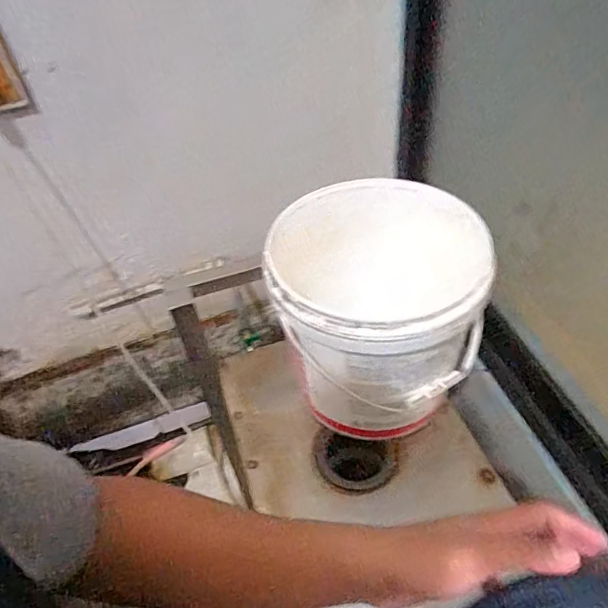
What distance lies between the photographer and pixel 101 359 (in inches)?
51.81

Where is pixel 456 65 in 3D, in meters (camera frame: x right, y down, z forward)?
(0.273, -0.427, 0.889)

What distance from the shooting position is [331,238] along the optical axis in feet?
2.69

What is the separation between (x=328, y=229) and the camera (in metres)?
0.81

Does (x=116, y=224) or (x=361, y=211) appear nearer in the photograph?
(x=361, y=211)

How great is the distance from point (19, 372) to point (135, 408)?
0.32 meters

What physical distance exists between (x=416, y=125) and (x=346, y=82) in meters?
0.18

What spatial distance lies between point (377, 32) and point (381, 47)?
0.05 meters

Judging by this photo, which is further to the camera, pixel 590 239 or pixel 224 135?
pixel 224 135

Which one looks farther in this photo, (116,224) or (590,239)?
(116,224)

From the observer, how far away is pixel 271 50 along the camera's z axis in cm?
76.9

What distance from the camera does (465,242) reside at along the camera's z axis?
0.81m

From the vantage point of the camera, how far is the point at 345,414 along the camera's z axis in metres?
0.75

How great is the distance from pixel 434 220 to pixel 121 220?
2.363 feet

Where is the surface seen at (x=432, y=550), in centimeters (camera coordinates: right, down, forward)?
(8.2, 15.8, 31.0)

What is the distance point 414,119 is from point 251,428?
683 mm

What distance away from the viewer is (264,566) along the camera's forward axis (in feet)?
1.12

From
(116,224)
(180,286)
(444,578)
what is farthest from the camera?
(180,286)

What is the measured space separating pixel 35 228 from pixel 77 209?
0.09 metres

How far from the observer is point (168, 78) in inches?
33.60

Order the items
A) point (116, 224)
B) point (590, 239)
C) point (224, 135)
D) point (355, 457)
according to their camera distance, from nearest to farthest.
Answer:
point (590, 239) < point (355, 457) < point (224, 135) < point (116, 224)

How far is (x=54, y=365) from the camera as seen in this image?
1289 mm

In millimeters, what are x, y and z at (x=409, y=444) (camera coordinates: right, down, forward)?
(172, 229, 796)
